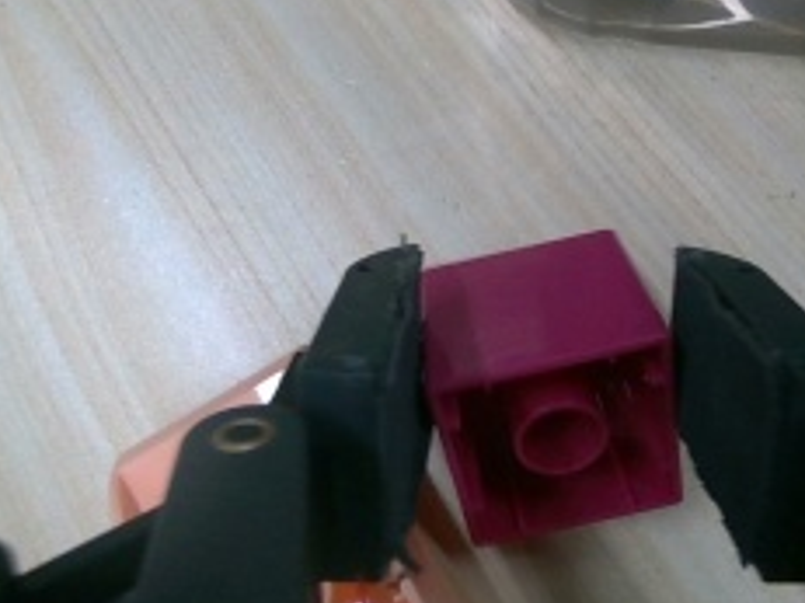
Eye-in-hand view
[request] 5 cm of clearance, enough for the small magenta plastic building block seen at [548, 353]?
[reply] yes
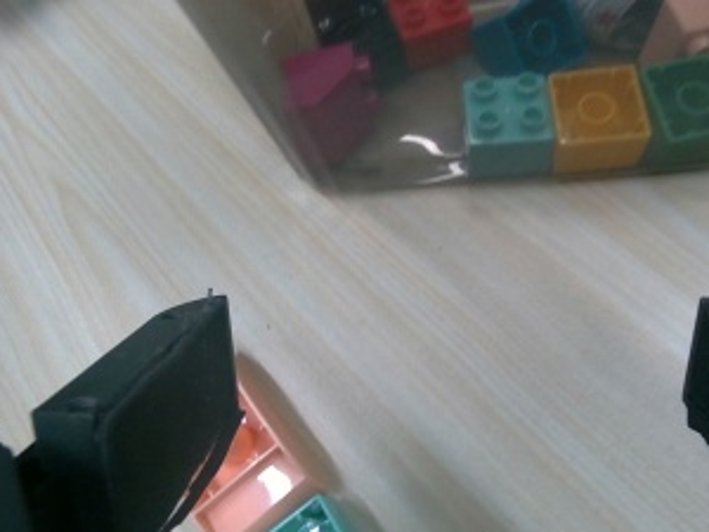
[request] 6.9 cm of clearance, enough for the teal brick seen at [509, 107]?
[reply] yes
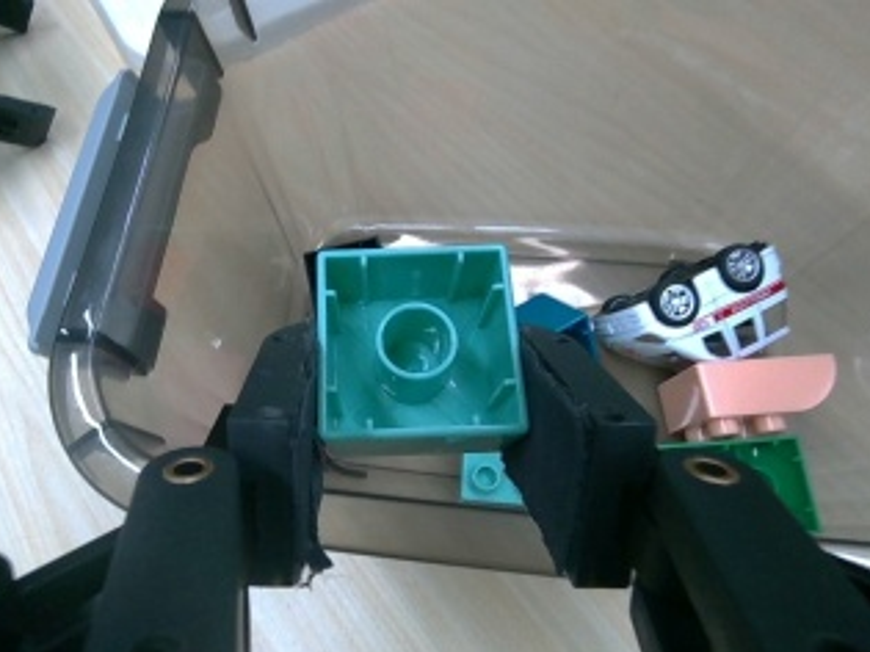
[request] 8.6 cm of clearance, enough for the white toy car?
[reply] yes
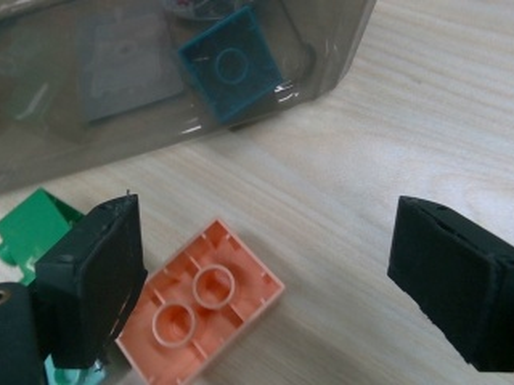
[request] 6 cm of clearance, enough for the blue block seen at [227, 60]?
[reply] yes
